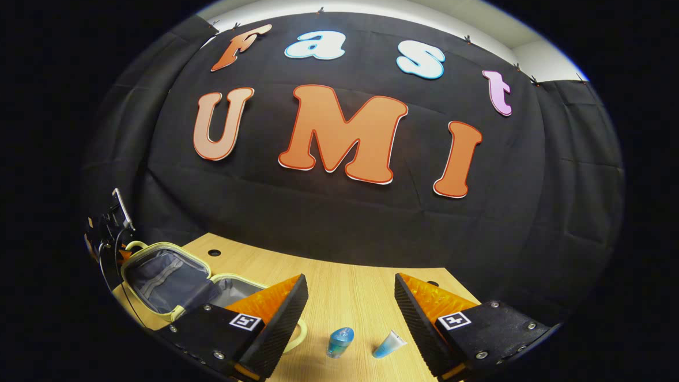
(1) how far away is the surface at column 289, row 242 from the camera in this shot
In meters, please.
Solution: Approximately 0.636 m.
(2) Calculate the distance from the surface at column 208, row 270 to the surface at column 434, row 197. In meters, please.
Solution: roughly 0.736 m
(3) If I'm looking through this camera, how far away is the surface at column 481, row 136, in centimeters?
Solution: Roughly 50.4 cm.
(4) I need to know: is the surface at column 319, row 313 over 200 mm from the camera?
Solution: Yes
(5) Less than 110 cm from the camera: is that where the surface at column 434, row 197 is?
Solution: Yes
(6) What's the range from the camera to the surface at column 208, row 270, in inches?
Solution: 14.5 in, roughly.
